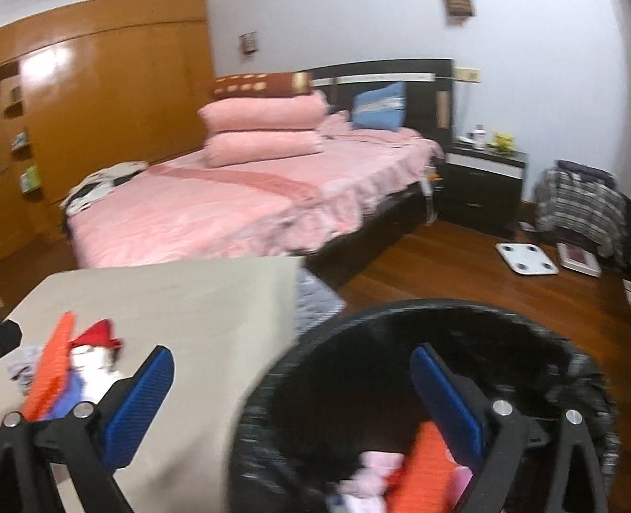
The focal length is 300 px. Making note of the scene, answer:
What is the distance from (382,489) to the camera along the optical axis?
0.24m

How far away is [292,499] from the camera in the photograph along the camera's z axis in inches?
6.12

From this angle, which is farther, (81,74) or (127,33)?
(127,33)

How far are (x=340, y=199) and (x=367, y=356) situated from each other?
33.02 inches

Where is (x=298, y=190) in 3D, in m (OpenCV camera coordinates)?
(-0.057, -0.222, 0.979)

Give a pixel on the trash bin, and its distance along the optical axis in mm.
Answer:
(292,396), 249 mm

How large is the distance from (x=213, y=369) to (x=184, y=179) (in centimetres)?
121.1

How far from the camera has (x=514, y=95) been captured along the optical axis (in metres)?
1.35

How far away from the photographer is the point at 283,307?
0.39m

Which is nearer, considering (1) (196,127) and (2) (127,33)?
(2) (127,33)

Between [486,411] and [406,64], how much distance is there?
88.22 inches

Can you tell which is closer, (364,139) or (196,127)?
(364,139)

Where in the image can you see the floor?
[460, 281]

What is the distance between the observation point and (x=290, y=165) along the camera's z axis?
4.152ft

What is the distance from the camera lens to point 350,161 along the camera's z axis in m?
1.28

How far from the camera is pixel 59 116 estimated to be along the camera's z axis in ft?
6.07

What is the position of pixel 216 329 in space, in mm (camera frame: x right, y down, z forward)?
(-119, 88, 335)

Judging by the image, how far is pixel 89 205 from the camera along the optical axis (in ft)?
3.84

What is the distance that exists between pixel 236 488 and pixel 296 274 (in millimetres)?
343
